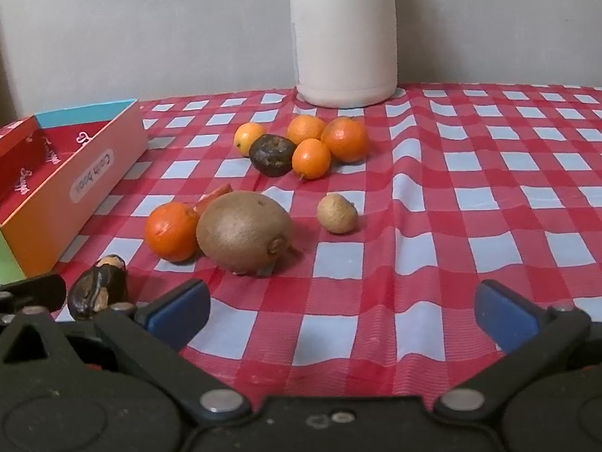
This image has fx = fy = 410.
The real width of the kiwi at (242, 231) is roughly 2 inches.
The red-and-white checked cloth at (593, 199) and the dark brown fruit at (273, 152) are 11 inches apart.
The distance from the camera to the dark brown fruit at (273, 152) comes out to 13 inches.
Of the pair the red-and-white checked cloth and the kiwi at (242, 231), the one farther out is the red-and-white checked cloth.
